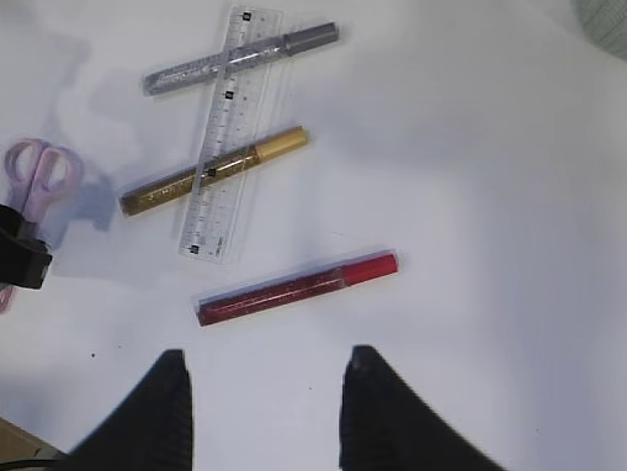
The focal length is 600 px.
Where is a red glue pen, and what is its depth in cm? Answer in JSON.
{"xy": [297, 286], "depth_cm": 37.6}
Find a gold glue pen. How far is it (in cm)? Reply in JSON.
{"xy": [211, 170], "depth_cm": 38.6}
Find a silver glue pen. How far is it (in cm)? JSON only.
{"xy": [243, 56], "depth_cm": 38.5}
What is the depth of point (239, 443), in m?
0.39
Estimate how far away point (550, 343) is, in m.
0.36
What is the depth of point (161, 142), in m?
0.41
